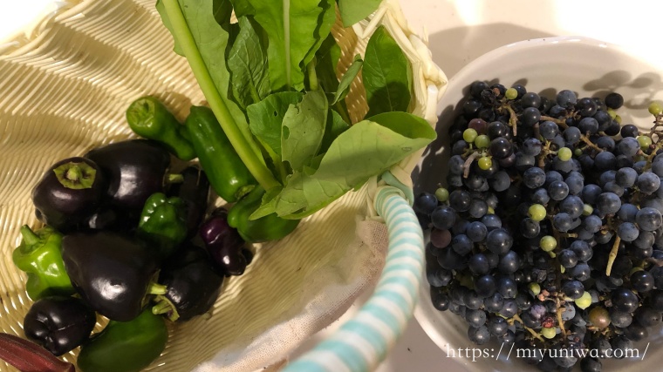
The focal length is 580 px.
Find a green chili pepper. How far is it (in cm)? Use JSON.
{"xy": [218, 156], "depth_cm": 40.0}
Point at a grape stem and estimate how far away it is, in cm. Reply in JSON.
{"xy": [566, 126], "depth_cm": 35.2}
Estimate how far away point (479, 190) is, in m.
0.344
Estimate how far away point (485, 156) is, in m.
0.339
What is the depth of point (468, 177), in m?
0.346
